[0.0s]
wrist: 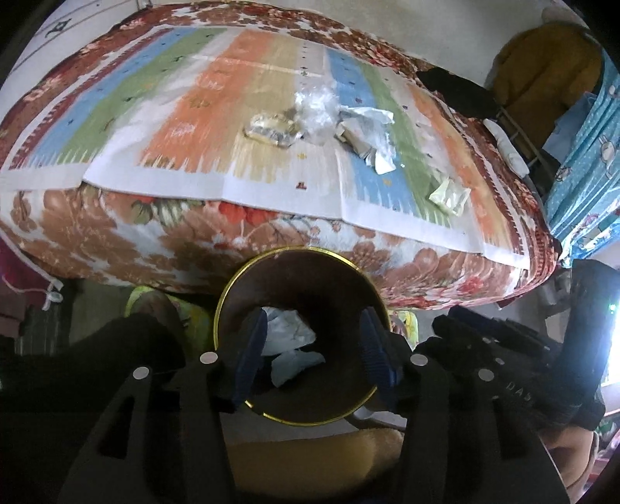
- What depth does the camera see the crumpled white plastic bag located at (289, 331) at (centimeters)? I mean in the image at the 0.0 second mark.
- Close to 43.0 centimetres.
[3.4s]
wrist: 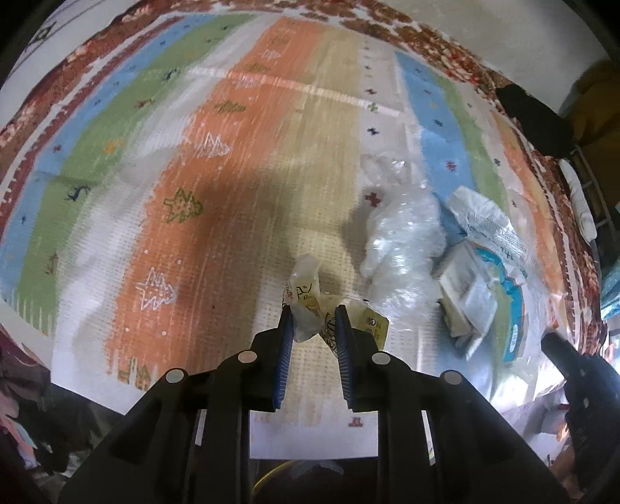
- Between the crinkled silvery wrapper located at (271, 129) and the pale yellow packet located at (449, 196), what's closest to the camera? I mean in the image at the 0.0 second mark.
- The crinkled silvery wrapper, it seems.
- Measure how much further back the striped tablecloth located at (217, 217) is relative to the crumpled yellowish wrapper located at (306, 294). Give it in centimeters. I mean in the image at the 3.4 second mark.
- Just about 8.2 centimetres.
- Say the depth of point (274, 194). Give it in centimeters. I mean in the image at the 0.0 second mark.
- It's about 28.4 centimetres away.
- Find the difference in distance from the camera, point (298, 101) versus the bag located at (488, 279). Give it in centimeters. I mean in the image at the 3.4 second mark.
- It's 4.7 centimetres deeper.
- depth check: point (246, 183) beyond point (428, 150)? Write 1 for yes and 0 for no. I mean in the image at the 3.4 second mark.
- 0
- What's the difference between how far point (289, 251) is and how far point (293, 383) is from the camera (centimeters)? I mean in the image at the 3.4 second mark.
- I'd say 3.5 centimetres.
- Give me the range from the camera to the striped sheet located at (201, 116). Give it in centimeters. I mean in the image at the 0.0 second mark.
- Estimated at 30.2 centimetres.
